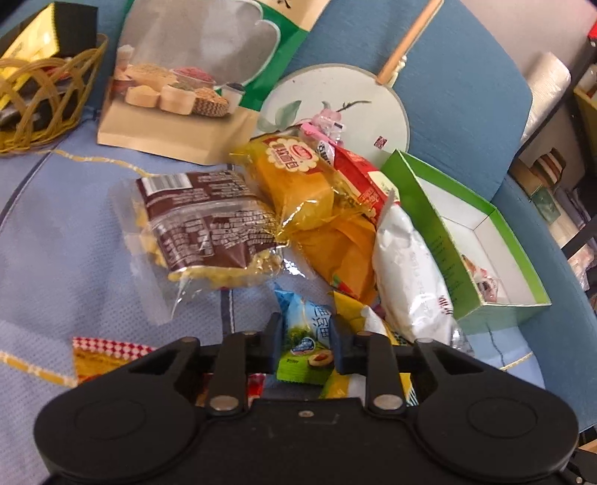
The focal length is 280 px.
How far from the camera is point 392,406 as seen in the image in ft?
0.191

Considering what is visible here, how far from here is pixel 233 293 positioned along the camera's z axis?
0.524ft

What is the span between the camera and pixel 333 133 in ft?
0.907

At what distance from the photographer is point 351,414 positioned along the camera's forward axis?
0.058 metres

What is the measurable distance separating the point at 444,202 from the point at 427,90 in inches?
6.87

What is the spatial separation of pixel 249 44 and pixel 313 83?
0.090 metres

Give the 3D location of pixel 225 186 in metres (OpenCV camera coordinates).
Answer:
(-0.053, -0.045, 0.169)

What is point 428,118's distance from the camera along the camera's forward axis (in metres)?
0.305

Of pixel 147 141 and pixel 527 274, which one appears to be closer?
pixel 147 141

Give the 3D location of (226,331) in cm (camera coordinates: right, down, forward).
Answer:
(-4.4, 4.0, 14.2)

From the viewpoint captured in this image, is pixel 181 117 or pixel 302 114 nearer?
pixel 181 117

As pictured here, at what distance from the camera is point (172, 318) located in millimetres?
129

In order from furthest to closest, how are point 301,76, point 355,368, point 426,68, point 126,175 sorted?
point 426,68
point 301,76
point 126,175
point 355,368

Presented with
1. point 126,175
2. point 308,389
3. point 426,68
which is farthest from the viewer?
point 426,68

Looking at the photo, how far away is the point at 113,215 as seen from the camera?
0.140 metres

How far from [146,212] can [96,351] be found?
8.0 cm

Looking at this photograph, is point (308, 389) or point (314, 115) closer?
point (308, 389)

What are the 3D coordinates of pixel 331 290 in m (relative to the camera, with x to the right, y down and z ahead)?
(0.018, 0.025, 0.200)

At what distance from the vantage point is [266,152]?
0.184 metres

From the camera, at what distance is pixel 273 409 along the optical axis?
6.0 centimetres

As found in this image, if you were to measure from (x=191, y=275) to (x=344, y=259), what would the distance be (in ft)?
0.358

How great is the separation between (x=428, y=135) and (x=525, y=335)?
0.347m

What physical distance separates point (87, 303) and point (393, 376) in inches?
5.38
